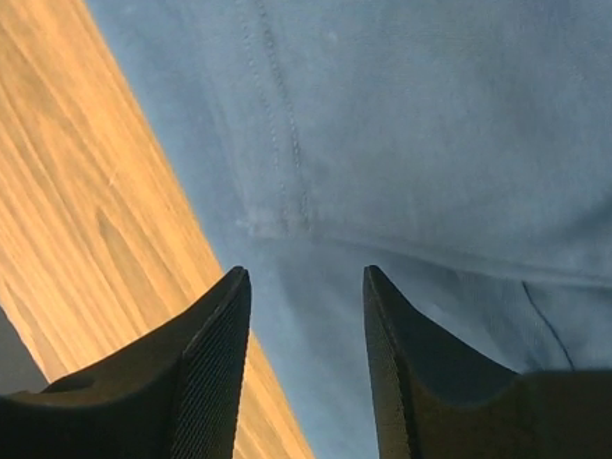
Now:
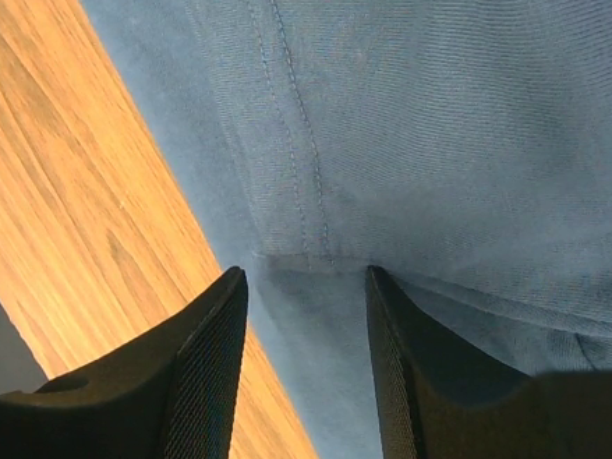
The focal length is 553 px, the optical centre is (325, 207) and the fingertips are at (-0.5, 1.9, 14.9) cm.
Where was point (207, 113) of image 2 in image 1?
[195, 92]
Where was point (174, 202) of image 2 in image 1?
[161, 178]
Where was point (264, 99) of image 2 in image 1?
[247, 78]
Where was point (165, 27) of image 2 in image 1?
[158, 13]
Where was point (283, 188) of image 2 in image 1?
[265, 161]
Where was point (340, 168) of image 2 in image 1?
[316, 140]
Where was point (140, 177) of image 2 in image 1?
[128, 155]
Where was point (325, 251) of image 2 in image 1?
[303, 218]
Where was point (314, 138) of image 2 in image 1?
[293, 114]
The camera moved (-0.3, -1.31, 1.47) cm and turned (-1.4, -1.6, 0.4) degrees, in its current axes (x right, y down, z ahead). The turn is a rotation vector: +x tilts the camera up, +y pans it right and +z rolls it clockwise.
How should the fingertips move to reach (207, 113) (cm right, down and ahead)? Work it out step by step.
Same point in image 1: (195, 92)
Lens distortion: small
Corrected for the turn = (195, 92) rotated by (1.4, 1.6, -0.4) degrees = (210, 79)
Disparity in y = 79 − 113 = -34 px
Pixels from centre = 79 − 207 = -128 px
Depth = (focal length × move down − pixels from centre × move ahead) ÷ disparity = (553 × (-1.31) − (-128) × 1.47) ÷ (-34) = (-724.43 − (-188.16)) ÷ (-34) = -536.27 ÷ (-34) = 15.8 cm
Right of the camera = (x − centre x) × depth ÷ focal length = (207 − 325) × 15.8 ÷ 553 = -3.4 cm
Down from the camera = (y − centre y) × depth ÷ focal length = (113 − 207) × 15.8 ÷ 553 = -2.7 cm
From the fingertips = (right, down, depth) − fingertips = (-3.4, -2.7, 15.8) − (-0.5, 1.9, 14.9) = (-2.9, -4.6, 0.9) cm
Would closing now pinch that exact spot? no
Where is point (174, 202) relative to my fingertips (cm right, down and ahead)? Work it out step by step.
Same point in image 1: (161, 178)
Lens distortion: small
Corrected for the turn = (161, 178) rotated by (1.4, 1.6, -0.4) degrees = (177, 166)
Disparity in y = 166 − 202 = -36 px
Pixels from centre = 166 − 207 = -41 px
Depth = (focal length × move down − pixels from centre × move ahead) ÷ disparity = (553 × (-1.31) − (-41) × 1.47) ÷ (-36) = (-724.43 − (-60.27)) ÷ (-36) = -664.16 ÷ (-36) = 18.4 cm
Right of the camera = (x − centre x) × depth ÷ focal length = (174 − 325) × 18.4 ÷ 553 = -5.0 cm
Down from the camera = (y − centre y) × depth ÷ focal length = (202 − 207) × 18.4 ÷ 553 = -0.2 cm
From the fingertips = (right, down, depth) − fingertips = (-5.0, -0.2, 18.4) − (-0.5, 1.9, 14.9) = (-4.5, -2.1, 3.5) cm
Would closing now pinch that exact spot? no
